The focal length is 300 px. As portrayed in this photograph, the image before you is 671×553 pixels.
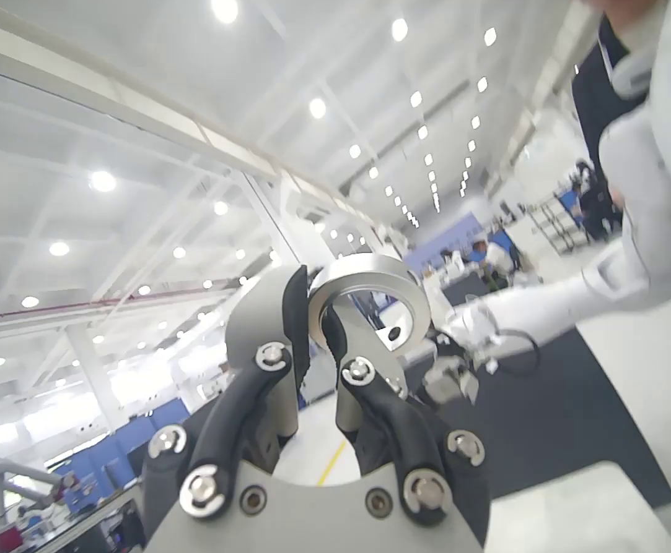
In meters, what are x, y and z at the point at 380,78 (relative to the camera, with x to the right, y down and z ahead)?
(0.970, -4.258, 6.569)

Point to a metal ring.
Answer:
(362, 270)

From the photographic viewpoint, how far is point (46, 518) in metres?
2.177

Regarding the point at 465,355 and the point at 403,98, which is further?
the point at 403,98

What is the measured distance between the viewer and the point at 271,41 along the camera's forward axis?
483.6 centimetres

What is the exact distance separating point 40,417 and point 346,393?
320.20 inches

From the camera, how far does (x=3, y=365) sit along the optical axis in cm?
547.6

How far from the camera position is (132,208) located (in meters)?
5.605

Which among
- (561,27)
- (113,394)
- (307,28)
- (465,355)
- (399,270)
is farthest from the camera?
(561,27)

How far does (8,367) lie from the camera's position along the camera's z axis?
18.342 ft

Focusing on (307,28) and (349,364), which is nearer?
(349,364)

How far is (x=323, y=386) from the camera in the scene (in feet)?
21.296

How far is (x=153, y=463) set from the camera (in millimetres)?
64

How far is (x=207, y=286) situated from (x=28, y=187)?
14.942ft

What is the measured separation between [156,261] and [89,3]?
469.6 cm

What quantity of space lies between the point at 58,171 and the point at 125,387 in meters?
4.807

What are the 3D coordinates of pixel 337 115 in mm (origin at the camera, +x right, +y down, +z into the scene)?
(53, -3618, 6840)

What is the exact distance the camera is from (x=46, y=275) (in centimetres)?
539.6
